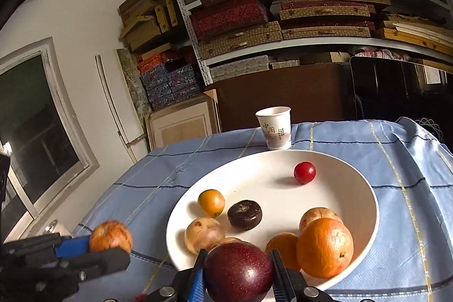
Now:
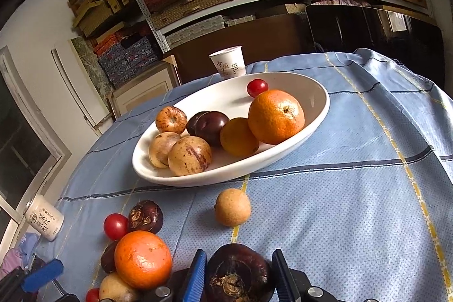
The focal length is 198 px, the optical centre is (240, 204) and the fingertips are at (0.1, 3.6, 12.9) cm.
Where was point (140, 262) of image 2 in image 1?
out of view
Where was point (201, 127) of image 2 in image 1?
[244, 223]
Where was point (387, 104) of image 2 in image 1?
[427, 209]
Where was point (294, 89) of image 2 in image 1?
[342, 185]
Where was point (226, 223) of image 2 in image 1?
out of view
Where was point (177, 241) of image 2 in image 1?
out of view
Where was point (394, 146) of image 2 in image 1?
[425, 268]
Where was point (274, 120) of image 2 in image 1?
[326, 262]
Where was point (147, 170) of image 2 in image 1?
[182, 255]
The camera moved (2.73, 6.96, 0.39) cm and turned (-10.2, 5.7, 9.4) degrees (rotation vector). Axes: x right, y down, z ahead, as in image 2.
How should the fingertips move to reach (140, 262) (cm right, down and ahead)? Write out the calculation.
Same point in image 1: out of view, so can't triangulate
Depth by eye ≈ 11.8 cm
Right of the camera ≈ -6.8 cm
Down from the camera ≈ 3.9 cm
Offset = (right, down, depth) - fingertips = (-6.8, 3.9, 11.8) - (0.1, 3.6, 12.9) = (-6.9, 0.3, -1.1) cm
Between the fingers? no
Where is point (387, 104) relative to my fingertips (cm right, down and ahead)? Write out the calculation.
Same point in image 1: (427, 209)
Lens distortion: too large to triangulate
Depth by eye ≈ 18.2 cm
Right of the camera ≈ 19.4 cm
Down from the camera ≈ -13.2 cm
Offset = (right, down, depth) - fingertips = (19.4, -13.2, 18.2) - (0.1, 3.6, 12.9) = (19.3, -16.8, 5.3) cm
Between the fingers? no
